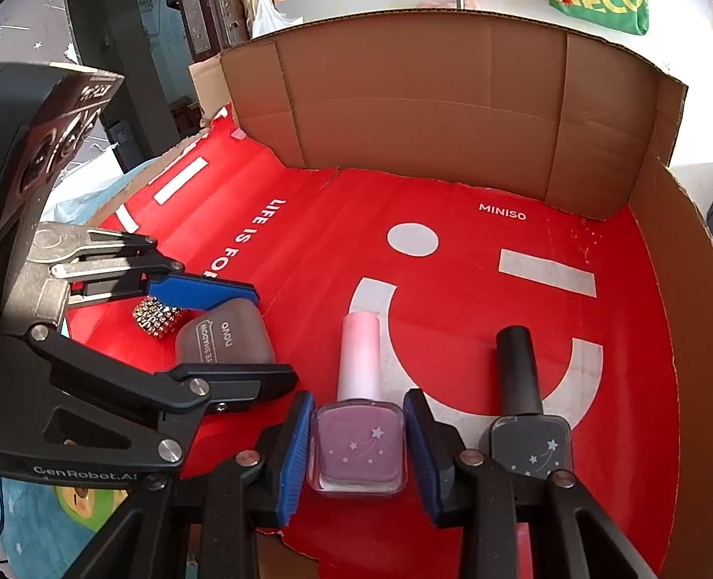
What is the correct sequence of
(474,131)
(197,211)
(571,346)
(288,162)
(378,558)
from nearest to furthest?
1. (378,558)
2. (571,346)
3. (474,131)
4. (197,211)
5. (288,162)

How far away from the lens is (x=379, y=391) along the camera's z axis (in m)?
0.116

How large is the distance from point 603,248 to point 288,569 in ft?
0.829

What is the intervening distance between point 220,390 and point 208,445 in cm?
4.1

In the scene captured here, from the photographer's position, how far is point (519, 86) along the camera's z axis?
0.501ft

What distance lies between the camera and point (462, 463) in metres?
0.071

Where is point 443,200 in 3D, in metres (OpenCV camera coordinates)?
(0.063, -0.065, 0.218)

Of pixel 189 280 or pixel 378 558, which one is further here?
pixel 189 280

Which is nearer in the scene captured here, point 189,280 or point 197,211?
point 189,280

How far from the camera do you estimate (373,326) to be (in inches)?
5.30

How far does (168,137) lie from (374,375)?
7.887 feet

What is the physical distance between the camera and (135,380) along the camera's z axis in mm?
76

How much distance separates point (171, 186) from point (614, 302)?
1.077ft

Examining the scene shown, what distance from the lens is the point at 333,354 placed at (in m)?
0.143

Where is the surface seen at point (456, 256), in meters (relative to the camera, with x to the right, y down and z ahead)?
(0.059, -0.020, 0.181)

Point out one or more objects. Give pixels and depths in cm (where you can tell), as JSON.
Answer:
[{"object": "pink bottle", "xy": [359, 451], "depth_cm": 9.5}, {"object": "sparkly rhinestone band", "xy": [160, 317]}, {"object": "black nail polish bottle", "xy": [531, 447], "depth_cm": 8.6}, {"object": "case", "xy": [225, 342], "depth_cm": 13.1}]

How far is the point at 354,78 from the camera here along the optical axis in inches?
7.78

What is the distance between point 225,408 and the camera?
101mm
